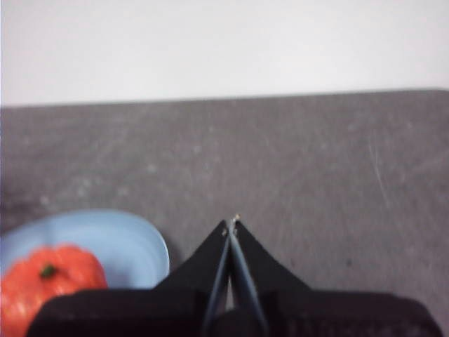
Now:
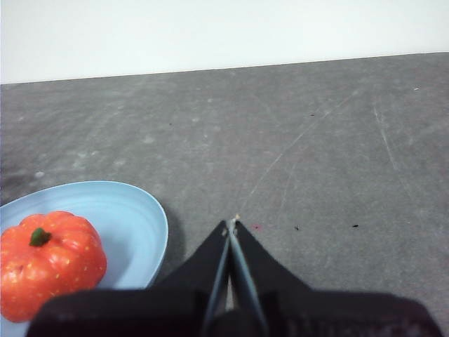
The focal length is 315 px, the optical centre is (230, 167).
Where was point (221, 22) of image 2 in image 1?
[224, 55]
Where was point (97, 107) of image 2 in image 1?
[102, 133]
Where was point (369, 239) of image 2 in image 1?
[362, 276]
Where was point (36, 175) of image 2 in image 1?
[42, 201]
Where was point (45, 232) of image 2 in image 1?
[54, 265]
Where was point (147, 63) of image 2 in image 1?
[152, 91]
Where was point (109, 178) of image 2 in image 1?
[113, 207]
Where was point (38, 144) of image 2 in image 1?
[44, 169]
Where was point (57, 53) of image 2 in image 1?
[65, 78]
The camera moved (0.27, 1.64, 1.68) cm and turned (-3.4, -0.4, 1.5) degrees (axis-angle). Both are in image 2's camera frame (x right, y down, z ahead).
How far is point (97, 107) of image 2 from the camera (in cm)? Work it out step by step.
In image 1: (102, 133)
Lens distortion: small
Corrected for the turn = (102, 133) rotated by (3.4, 0.4, -1.5) degrees = (102, 117)
Parallax in y = 117 - 107 = 10 px
Pixels from centre = 117 - 167 = -50 px
Depth = (focal length · move down - pixels from centre · move ahead) / parallax = (315 · 1.64 - (-50) · 1.68) / 10 = (516.6 - (-84)) / 10 = 600.6 / 10 = 60.1 cm
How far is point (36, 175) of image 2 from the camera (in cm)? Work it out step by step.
In image 1: (42, 201)
Lens distortion: small
Corrected for the turn = (42, 201) rotated by (3.4, 0.4, -1.5) degrees = (47, 187)
Parallax in y = 187 - 175 = 12 px
Pixels from centre = 187 - 167 = 20 px
Depth = (focal length · move down - pixels from centre · move ahead) / parallax = (315 · 1.64 - 20 · 1.68) / 12 = (516.6 - 33.6) / 12 = 483 / 12 = 40.2 cm
